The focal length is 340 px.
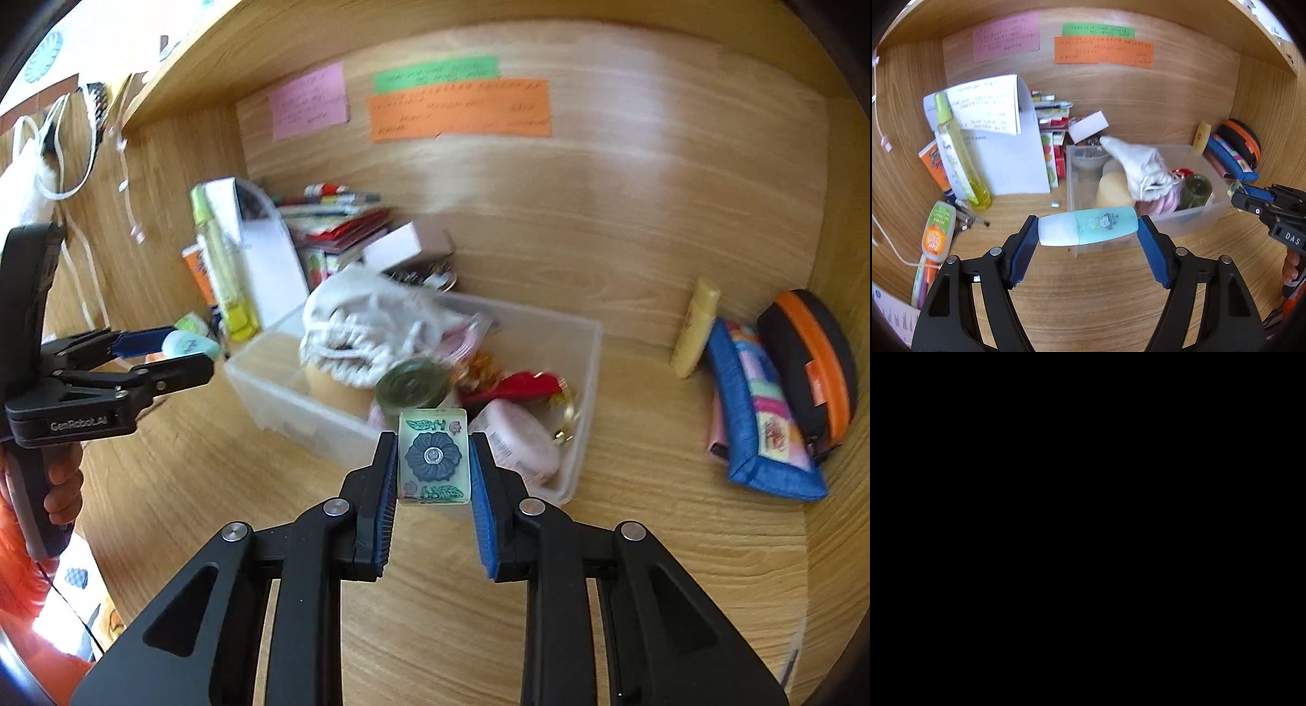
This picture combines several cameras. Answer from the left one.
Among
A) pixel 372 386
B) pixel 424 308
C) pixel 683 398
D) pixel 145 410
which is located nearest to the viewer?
pixel 372 386

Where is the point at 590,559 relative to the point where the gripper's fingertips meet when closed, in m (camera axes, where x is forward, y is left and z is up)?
(-0.068, -0.036, -0.010)

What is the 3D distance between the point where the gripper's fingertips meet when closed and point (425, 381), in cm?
4.9

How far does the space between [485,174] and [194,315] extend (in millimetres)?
430

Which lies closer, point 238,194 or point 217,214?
point 238,194

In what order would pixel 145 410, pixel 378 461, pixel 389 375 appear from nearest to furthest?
pixel 378 461, pixel 389 375, pixel 145 410

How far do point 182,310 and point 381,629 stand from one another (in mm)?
491

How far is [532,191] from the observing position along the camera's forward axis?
300mm

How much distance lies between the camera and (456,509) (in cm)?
19.8

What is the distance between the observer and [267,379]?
273 millimetres

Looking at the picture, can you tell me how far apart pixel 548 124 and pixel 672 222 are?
153 mm

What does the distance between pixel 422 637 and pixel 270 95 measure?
0.622 m

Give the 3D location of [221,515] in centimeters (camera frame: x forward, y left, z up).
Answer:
(20.7, 16.5, -12.3)

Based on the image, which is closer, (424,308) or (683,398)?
(424,308)

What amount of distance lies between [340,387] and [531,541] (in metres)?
0.198

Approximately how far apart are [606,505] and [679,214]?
0.274 metres

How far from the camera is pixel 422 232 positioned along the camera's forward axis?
13.03 inches

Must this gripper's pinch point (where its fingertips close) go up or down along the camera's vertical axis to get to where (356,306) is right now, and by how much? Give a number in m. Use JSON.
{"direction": "up", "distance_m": 0.072}

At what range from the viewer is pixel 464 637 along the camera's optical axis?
13.9 centimetres

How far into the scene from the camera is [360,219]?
336 millimetres

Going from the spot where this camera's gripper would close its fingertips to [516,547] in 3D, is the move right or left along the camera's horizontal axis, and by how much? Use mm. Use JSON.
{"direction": "right", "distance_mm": 19}

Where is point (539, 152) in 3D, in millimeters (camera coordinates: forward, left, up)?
(272, -108, 204)

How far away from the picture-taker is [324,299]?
212 millimetres

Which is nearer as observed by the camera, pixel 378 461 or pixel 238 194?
pixel 378 461

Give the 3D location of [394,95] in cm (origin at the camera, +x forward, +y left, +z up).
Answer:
(28.9, 4.0, 29.8)

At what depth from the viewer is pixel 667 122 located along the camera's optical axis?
18.8 centimetres

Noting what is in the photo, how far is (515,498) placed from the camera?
0.273ft
